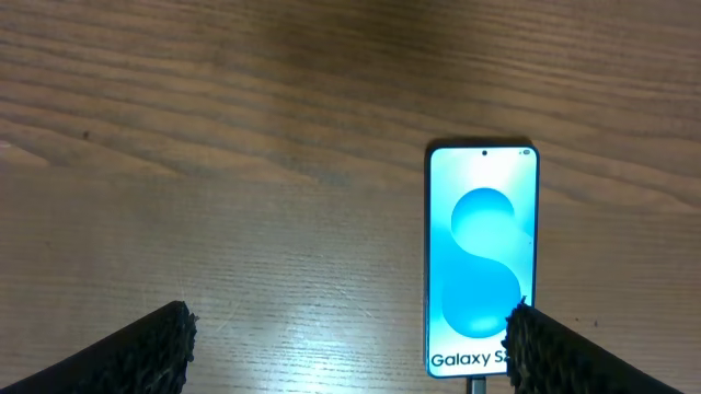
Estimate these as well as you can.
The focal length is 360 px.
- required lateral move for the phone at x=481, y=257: right
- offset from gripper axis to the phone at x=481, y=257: right 8.5 cm, then down 6.6 cm
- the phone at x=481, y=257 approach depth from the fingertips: 12.2 cm
